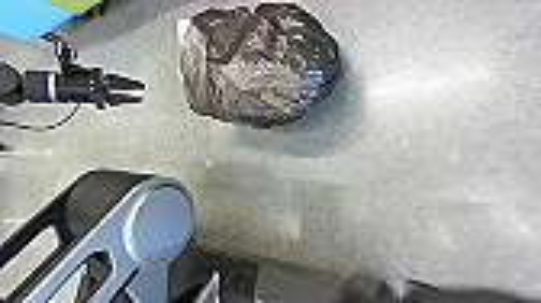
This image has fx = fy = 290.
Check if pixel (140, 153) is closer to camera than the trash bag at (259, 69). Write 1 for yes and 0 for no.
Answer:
0
